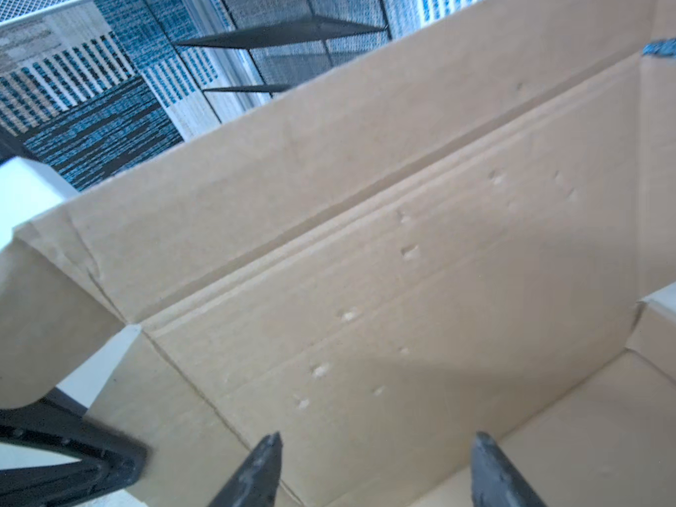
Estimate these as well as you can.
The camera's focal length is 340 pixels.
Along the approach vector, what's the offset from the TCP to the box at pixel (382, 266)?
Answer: Still 73 mm.
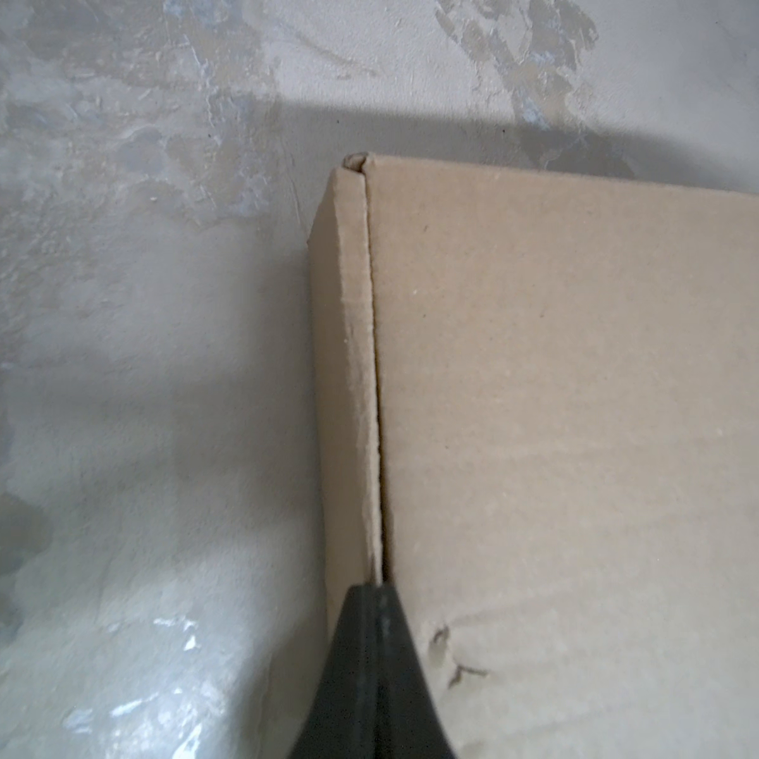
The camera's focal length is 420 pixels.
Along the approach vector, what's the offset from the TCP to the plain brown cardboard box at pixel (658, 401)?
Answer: Still 54 mm.
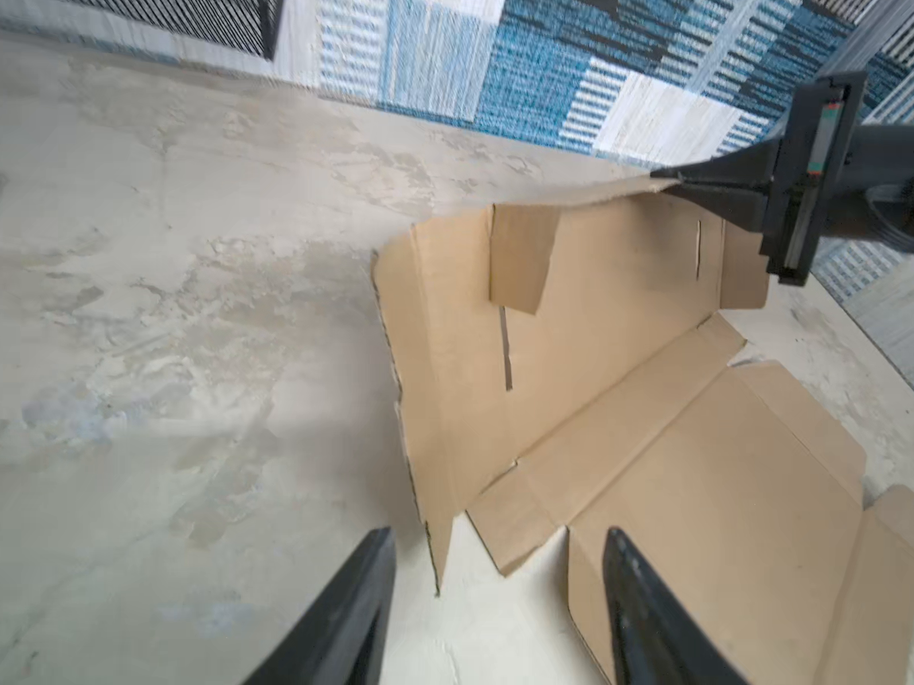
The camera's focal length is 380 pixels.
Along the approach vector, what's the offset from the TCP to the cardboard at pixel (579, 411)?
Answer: Still 185 mm.
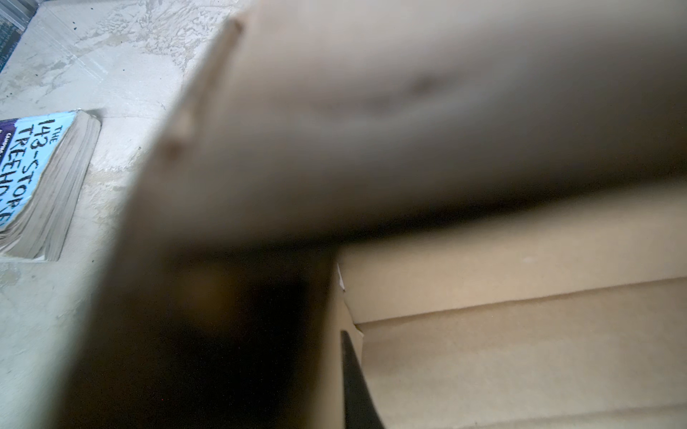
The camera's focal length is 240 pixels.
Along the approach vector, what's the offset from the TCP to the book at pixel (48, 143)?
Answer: Still 152 mm.
